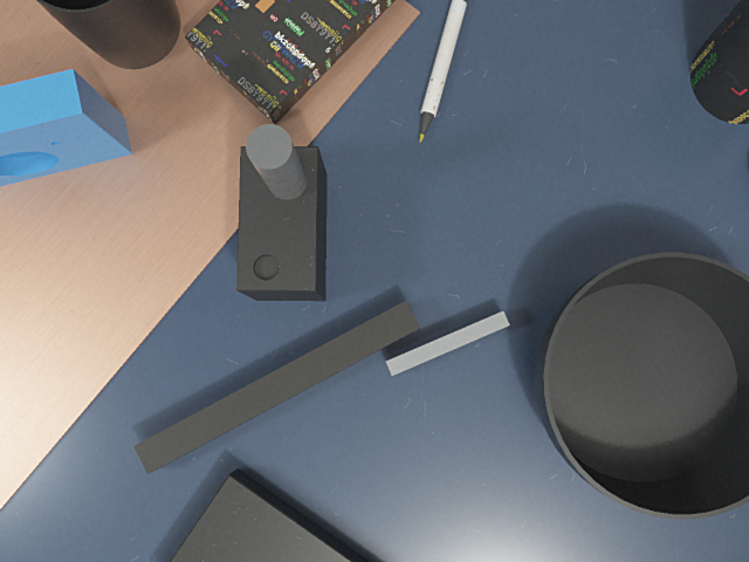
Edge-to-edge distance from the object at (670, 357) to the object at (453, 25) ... 4.9 inches
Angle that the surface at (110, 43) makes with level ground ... 87°
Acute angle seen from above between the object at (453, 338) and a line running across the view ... 23°
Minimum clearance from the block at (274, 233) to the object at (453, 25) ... 2.3 inches
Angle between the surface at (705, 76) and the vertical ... 3°
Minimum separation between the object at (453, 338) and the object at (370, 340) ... 0.3 inches
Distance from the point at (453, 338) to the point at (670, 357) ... 5.0 inches
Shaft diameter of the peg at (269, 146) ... 0.8 inches
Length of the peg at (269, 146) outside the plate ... 2.4 inches
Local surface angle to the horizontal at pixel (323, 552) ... 1°
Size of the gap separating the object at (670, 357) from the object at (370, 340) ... 2.6 inches
